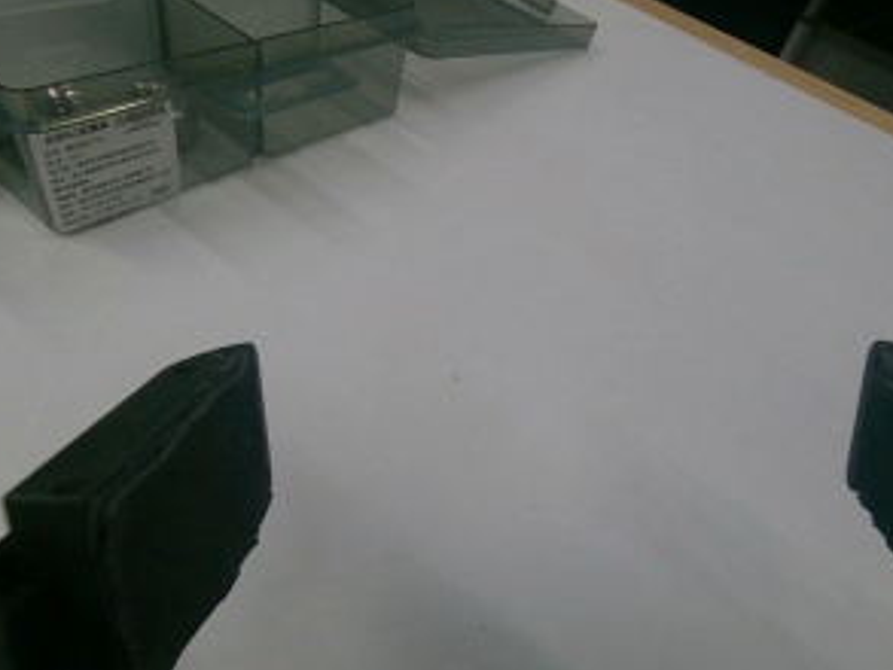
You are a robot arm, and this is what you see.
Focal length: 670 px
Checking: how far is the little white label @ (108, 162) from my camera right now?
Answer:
Around 16.6 centimeters
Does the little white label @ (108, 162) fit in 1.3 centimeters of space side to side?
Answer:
No
